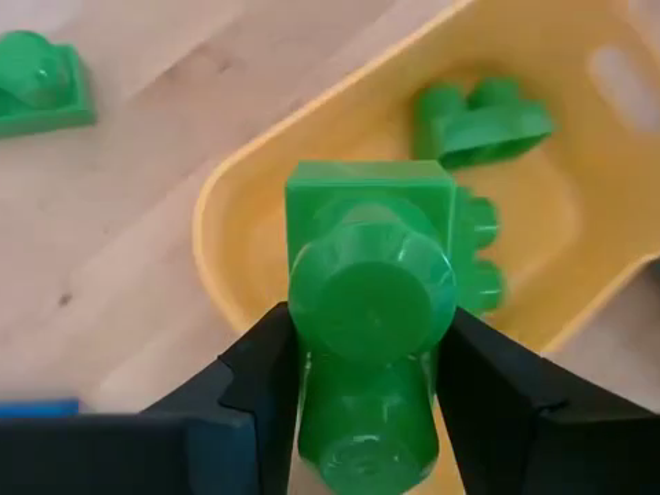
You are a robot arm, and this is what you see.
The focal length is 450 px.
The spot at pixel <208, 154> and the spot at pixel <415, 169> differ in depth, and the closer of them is the spot at pixel <415, 169>.
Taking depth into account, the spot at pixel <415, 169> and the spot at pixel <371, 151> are 141 mm apart.
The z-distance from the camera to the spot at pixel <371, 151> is 238 mm.
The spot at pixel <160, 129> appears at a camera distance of 225 mm.
